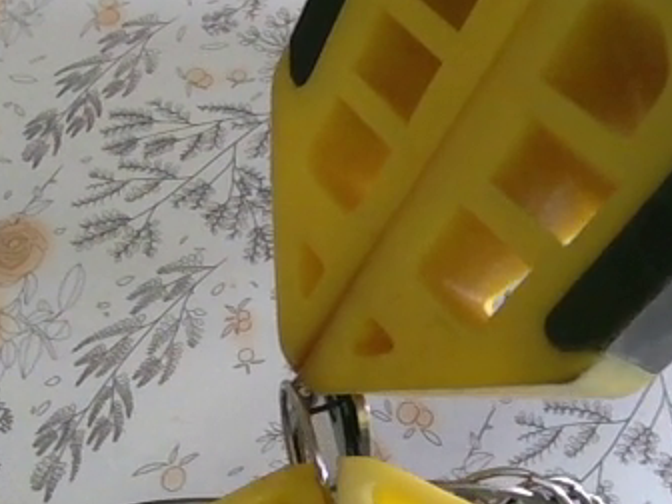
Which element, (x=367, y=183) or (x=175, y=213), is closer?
(x=367, y=183)

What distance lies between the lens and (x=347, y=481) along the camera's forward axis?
8.4cm

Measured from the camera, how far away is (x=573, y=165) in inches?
2.76

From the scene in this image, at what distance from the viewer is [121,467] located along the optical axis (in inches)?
10.70

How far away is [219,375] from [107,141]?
0.123 meters

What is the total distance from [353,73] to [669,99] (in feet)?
0.113

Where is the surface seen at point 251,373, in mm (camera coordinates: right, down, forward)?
(-32, 45, 295)

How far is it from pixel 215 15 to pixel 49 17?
8.3 cm

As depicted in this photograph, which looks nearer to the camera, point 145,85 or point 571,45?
point 571,45

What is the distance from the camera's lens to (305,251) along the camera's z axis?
93 mm

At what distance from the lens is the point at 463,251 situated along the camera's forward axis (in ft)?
0.264

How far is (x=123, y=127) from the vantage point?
1.146 ft

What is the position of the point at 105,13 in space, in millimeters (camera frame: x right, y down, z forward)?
(-117, -121, 386)

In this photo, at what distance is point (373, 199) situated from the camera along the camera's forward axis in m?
0.084

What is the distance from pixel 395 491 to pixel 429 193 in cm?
3.2

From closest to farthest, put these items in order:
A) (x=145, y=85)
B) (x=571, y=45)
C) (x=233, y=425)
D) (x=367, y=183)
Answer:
(x=571, y=45)
(x=367, y=183)
(x=233, y=425)
(x=145, y=85)

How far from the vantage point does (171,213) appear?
1.075 feet

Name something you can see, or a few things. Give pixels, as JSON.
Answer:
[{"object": "keys", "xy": [539, 493]}]
